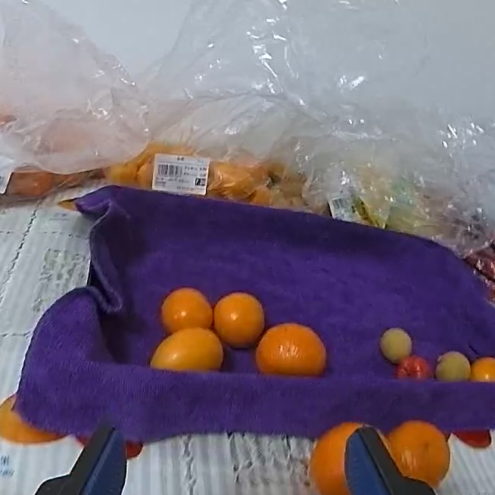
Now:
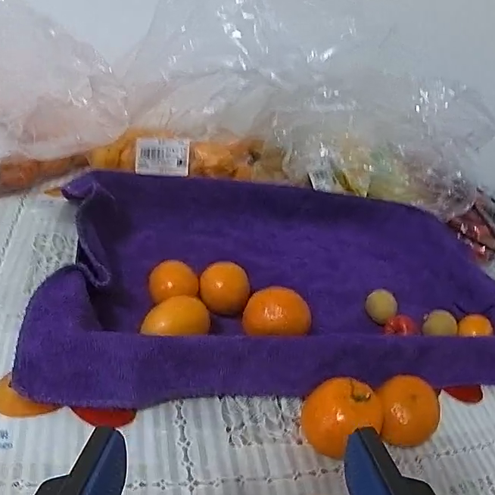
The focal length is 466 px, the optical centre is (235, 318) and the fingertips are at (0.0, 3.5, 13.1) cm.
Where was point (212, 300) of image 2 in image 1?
[226, 333]
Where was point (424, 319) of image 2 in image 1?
[438, 360]
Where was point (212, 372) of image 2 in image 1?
[223, 410]
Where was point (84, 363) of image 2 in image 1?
[92, 394]
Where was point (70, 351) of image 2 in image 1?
[77, 380]
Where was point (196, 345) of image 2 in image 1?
[208, 382]
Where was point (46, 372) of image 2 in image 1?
[52, 399]
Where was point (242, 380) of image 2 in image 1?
[253, 419]
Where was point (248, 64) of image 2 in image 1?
[277, 89]
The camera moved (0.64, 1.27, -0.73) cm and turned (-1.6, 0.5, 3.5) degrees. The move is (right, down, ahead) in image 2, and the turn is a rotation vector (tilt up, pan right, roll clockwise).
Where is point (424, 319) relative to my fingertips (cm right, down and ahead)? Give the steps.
Same point in image 1: (438, 360)
Lens distortion: too large to triangulate
Estimated depth ≈ 32.7 cm
Right of the camera ≈ 14.1 cm
Down from the camera ≈ 0.0 cm
From the fingertips = (right, down, depth) − fingertips = (14.1, 0.0, 32.7) − (0.0, 3.5, 13.1) = (14.1, -3.5, 19.6) cm
Between the fingers? no
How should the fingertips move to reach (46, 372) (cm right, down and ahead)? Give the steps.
Same point in image 1: (52, 399)
Lens distortion: too large to triangulate
Estimated depth ≈ 23.1 cm
Right of the camera ≈ -10.0 cm
Down from the camera ≈ 2.8 cm
From the fingertips = (right, down, depth) − fingertips = (-10.0, 2.8, 23.1) − (0.0, 3.5, 13.1) = (-10.0, -0.7, 10.0) cm
Between the fingers? no
